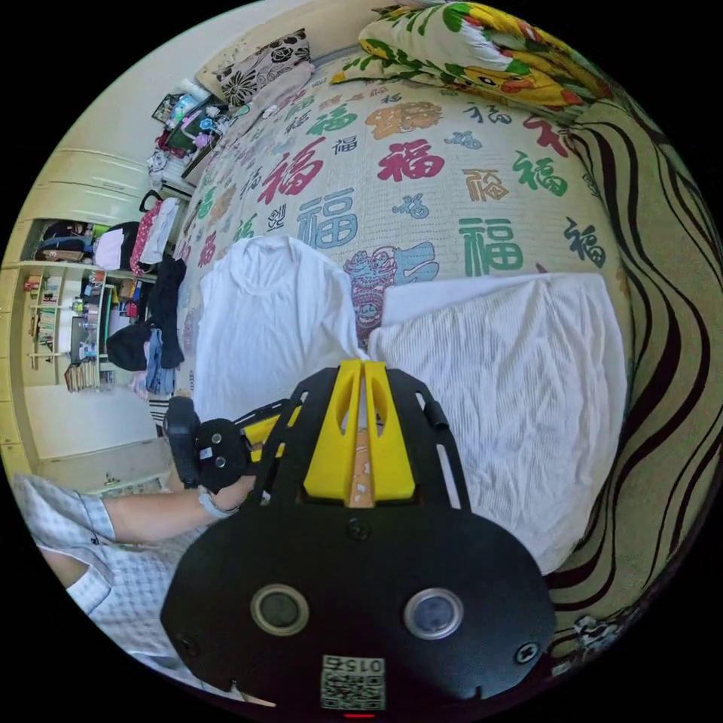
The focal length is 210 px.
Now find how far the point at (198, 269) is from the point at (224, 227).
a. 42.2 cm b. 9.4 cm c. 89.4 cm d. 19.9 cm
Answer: d
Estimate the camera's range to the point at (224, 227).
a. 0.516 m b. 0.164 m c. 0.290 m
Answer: a
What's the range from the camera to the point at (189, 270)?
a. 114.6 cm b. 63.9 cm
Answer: b
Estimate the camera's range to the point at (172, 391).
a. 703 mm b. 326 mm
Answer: a
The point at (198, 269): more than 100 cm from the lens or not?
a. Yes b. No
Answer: b
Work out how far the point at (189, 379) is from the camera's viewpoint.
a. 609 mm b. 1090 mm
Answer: a
